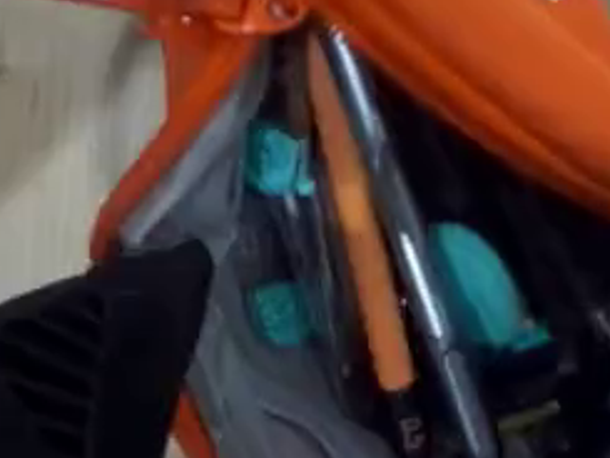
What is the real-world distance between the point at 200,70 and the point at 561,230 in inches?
3.99

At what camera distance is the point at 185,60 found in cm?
20.0

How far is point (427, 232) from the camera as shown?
0.769 ft

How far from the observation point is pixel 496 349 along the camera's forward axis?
0.25m

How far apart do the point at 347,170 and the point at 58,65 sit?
0.317 feet

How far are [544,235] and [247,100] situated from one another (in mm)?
88

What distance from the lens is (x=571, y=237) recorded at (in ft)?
0.76

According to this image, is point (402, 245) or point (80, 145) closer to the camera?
point (402, 245)

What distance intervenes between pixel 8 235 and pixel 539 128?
0.583 feet

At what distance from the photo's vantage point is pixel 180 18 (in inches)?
7.68

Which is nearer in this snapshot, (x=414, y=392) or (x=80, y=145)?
(x=414, y=392)

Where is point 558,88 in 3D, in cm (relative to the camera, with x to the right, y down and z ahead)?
(5.4, -3.0, 18.7)

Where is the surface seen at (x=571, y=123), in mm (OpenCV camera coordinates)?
(56, -22, 187)

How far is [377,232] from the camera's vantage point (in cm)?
23.3

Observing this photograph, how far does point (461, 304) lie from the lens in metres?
0.24

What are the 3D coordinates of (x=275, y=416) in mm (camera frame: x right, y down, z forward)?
(-8, 51, 250)

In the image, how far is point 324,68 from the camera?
222 millimetres

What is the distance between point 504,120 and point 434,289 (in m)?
0.06

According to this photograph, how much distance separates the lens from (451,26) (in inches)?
7.33
